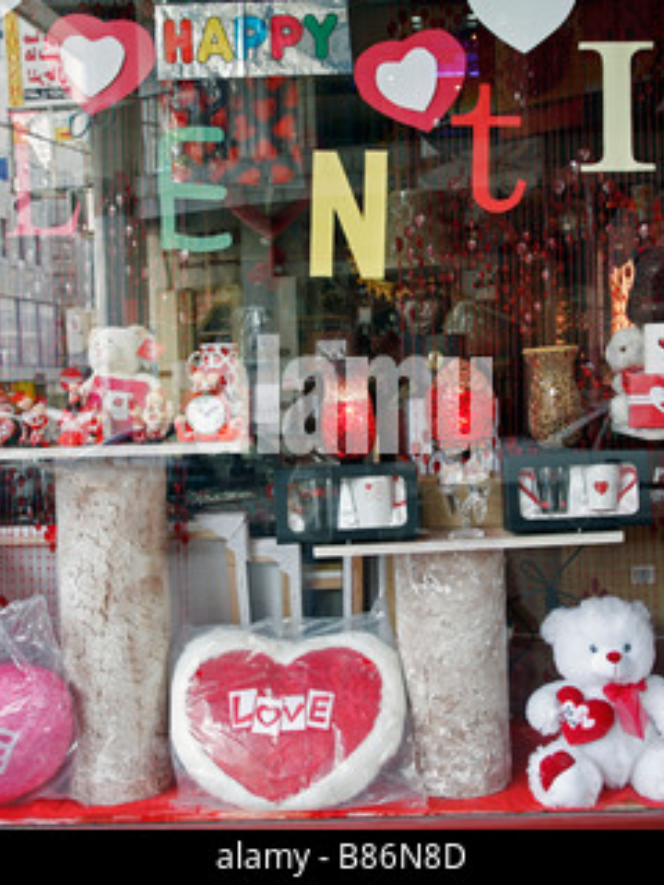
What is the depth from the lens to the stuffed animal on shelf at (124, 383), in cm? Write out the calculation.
Edges: (122, 326), (122, 441)
Actual span across the line of sight ≈ 32.0 cm
Span in pixels = 441 − 326 = 115 px
Focal length ≈ 1010 px
Depth = focal length × actual span / span in pixels = 1010 × 32.0 / 115 = 281.0 cm
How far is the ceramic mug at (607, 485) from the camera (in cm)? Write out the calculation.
Edges: (584, 488), (637, 488)
Actual span across the line of sight ≈ 14.4 cm
Span in pixels = 637 − 584 = 53 px
Depth = focal length × actual span / span in pixels = 1010 × 14.4 / 53 = 274.4 cm
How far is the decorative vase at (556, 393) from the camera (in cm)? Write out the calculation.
Edges: (539, 345), (546, 440)
Actual span across the line of sight ≈ 28.8 cm
Span in pixels = √((546 − 539)² + (440 − 345)²) = 95 px
Depth = focal length × actual span / span in pixels = 1010 × 28.8 / 95 = 306.2 cm
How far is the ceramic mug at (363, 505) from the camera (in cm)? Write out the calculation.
Edges: (339, 501), (393, 501)
Actual span across the line of sight ≈ 14.5 cm
Span in pixels = 393 − 339 = 54 px
Depth = focal length × actual span / span in pixels = 1010 × 14.5 / 54 = 271.2 cm
